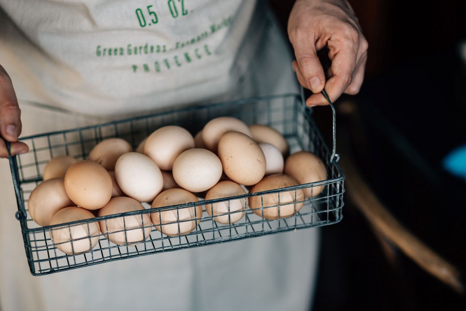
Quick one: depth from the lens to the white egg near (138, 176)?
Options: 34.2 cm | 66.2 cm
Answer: 66.2 cm
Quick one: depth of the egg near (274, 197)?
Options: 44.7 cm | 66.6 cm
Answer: 66.6 cm
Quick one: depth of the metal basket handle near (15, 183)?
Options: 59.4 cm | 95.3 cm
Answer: 59.4 cm
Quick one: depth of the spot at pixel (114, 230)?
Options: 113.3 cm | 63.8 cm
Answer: 63.8 cm
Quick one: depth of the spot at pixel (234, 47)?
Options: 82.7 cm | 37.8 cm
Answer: 82.7 cm
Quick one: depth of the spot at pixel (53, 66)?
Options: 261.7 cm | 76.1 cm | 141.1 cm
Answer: 76.1 cm
